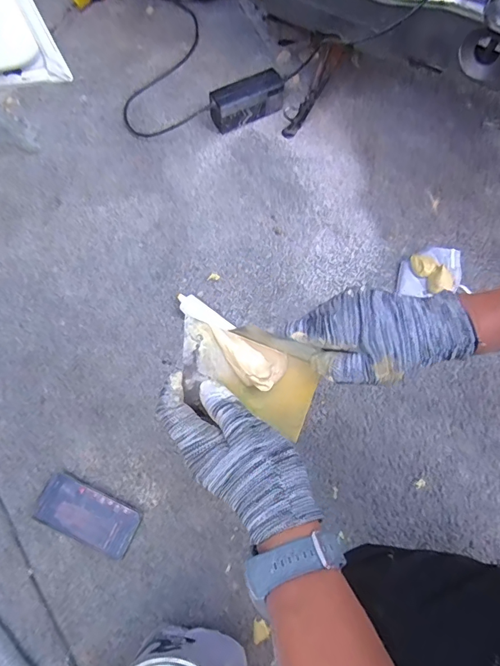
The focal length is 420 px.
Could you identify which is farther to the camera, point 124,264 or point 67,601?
point 124,264

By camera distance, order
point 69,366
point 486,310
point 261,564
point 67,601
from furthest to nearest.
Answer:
point 69,366
point 67,601
point 486,310
point 261,564

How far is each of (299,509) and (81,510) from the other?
1.664 feet

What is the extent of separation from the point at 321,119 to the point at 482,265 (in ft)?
1.626

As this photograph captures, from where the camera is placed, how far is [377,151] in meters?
0.933

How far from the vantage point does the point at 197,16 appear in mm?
1152

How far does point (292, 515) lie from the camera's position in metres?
0.279

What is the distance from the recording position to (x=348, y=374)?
339mm

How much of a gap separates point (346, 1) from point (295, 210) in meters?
0.364

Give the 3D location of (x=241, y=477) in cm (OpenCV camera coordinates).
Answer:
(-0.6, 10.1, 29.2)

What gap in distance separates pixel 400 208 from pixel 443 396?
40.3cm

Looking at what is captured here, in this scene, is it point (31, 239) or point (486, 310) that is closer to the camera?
point (486, 310)

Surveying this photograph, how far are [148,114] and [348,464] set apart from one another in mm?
900

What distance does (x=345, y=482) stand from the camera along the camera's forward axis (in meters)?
0.678

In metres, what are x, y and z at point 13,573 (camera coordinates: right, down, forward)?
(-0.361, 0.367, 0.639)

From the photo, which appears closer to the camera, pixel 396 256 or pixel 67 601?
pixel 67 601

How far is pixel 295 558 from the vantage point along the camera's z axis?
0.875 feet

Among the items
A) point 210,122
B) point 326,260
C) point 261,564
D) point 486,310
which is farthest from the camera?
point 210,122

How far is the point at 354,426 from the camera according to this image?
693 millimetres

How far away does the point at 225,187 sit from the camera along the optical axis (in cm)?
90.9

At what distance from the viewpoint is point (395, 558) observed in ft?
1.107

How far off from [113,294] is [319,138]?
1.907ft

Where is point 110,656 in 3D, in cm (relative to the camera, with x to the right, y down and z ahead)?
(-19.9, 46.4, 60.0)
